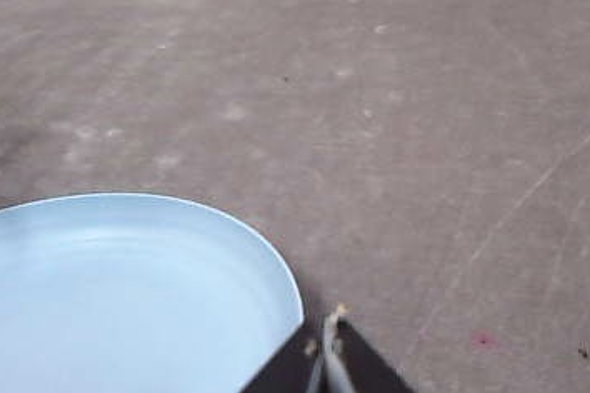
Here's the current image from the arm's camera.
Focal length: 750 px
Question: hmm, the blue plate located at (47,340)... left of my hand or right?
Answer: The blue plate located at (47,340)? left.

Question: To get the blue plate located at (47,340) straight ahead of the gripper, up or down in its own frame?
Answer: Shift down.

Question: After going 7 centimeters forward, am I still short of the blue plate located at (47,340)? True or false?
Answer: True

